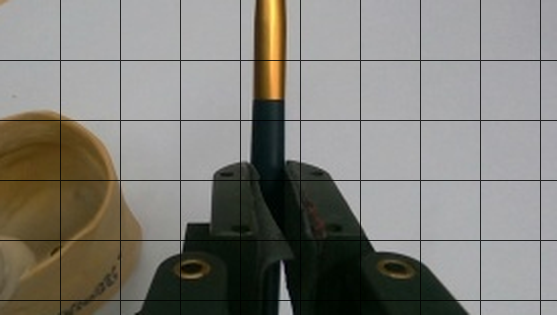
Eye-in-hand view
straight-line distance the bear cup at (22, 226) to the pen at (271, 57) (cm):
18
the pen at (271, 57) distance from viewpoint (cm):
10
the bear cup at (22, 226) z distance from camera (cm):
21
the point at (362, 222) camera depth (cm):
25
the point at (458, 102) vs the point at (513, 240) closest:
point at (513, 240)
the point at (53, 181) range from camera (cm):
21
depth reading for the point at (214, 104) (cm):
28
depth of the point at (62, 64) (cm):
27
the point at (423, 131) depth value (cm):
29
